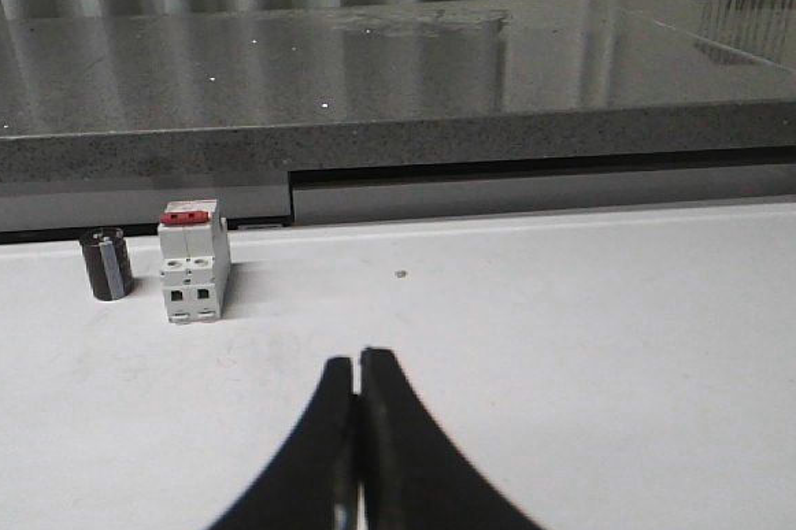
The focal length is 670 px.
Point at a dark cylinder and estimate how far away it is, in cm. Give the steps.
Pixel: (103, 244)
Opposite edges: (99, 227), (115, 299)
Apparent span = sqrt((115 - 99)^2 + (299 - 227)^2) = 74 px
Actual span ≈ 5.4 cm
Depth = focal length * actual span / apparent span = 670 * 5.4 / 74 = 48.9 cm
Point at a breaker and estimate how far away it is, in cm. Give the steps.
Pixel: (195, 244)
Opposite edges: (191, 202), (199, 320)
Apparent span = sqrt((199 - 191)^2 + (320 - 202)^2) = 118 px
Actual span ≈ 8.2 cm
Depth = focal length * actual span / apparent span = 670 * 8.2 / 118 = 46.6 cm
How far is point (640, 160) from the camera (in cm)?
60.3
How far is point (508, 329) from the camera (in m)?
0.44
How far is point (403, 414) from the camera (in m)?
0.09
